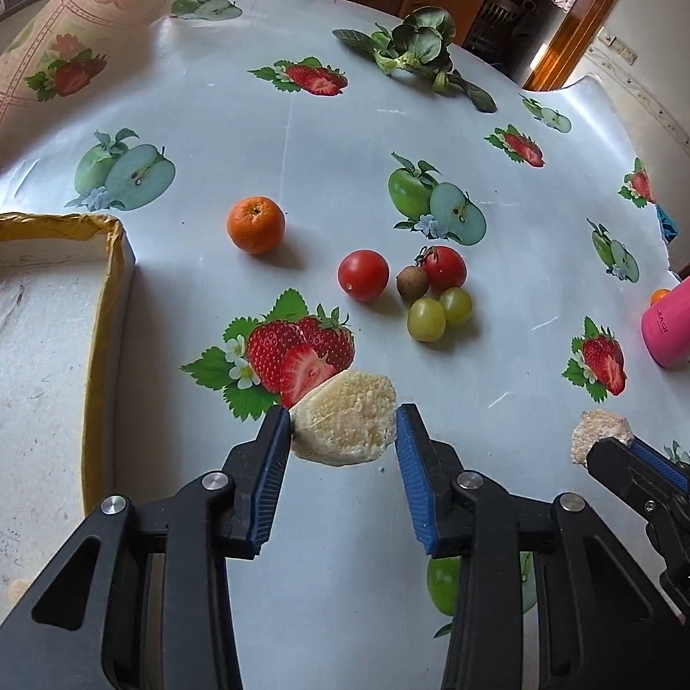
### Would the small orange mandarin make it through a 4.9 cm-wide passage?
Yes.

### What distance is the table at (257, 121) from the camera at in cm? Roughly is fine. Digits only.
24

### please estimate depth for the small orange mandarin
Measure in cm. Roughly is fine. Digits only.
19

### What's the spatial distance between the small brown round fruit at (412, 282) and the small orange mandarin at (255, 224) in cm? Roughly is fine. Digits only.
10

